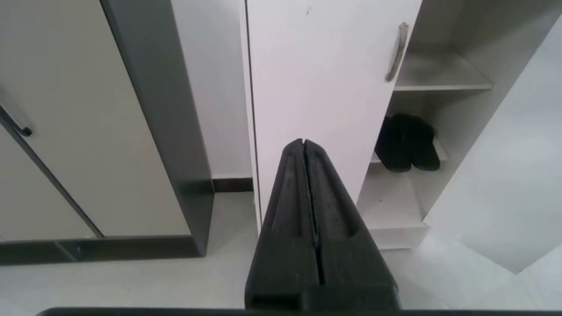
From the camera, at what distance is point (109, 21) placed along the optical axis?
1.220 feet

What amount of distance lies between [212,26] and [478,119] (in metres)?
0.59

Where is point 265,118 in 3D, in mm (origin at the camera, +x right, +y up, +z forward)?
(-22, 76, 496)

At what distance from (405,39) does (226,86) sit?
1.535 ft

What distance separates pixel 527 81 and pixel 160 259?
95.9 cm

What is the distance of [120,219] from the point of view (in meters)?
0.69

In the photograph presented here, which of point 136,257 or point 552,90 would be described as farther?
point 136,257

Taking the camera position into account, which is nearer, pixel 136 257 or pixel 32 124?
pixel 32 124

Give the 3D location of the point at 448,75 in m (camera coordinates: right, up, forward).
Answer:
(0.333, 0.170, 0.561)

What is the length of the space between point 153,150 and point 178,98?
15.7 cm

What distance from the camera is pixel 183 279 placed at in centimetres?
82.7

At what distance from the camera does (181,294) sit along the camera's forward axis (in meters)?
0.80

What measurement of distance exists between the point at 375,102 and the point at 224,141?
0.52m

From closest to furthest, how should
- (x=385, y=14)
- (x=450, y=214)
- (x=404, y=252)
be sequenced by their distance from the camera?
(x=385, y=14), (x=450, y=214), (x=404, y=252)

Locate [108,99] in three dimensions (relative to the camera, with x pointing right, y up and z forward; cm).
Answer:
(-26.6, 9.8, 45.2)

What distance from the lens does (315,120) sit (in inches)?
20.04

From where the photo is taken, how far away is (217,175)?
3.272 feet

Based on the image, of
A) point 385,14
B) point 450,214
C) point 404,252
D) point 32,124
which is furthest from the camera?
point 404,252

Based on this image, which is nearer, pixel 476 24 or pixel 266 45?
pixel 266 45

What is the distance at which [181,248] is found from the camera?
827 mm

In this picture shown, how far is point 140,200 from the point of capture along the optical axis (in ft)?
2.11

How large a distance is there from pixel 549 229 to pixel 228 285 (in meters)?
0.77

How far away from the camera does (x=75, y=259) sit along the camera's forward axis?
0.84m
